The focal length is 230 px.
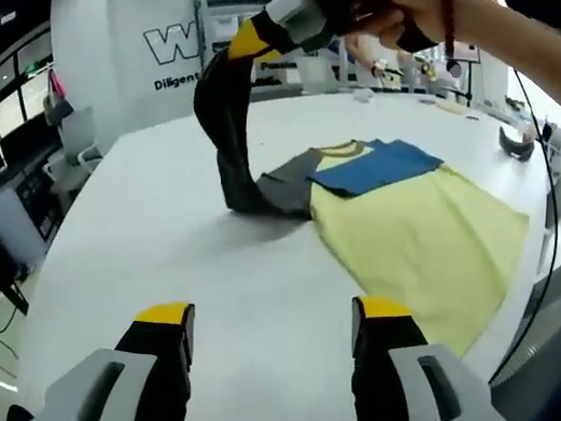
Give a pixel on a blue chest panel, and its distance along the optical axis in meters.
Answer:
(379, 163), 0.406 meters

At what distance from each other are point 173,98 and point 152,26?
3.124 ft

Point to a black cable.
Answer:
[546,157]

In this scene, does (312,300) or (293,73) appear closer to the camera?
(312,300)

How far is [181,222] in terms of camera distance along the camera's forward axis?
30.1 cm

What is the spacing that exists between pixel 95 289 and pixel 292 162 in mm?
387

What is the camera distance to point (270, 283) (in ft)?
0.71

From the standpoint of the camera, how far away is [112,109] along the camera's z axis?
66.57 inches

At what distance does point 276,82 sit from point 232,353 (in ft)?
7.79

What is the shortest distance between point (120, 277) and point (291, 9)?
32.3 cm

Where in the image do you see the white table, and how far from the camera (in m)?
(148, 233), 0.284 m

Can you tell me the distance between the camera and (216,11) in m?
1.80

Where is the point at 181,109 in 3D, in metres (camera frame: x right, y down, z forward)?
(-1.115, -1.154, 2.246)

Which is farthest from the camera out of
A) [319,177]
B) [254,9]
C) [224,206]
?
[254,9]

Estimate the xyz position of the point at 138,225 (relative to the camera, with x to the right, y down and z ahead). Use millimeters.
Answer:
(-214, 25, 298)

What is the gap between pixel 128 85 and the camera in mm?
1772

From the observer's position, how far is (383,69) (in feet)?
3.66

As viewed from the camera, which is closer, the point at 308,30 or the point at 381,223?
the point at 308,30

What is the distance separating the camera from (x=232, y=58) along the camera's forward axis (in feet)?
0.59

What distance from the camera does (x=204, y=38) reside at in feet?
6.30
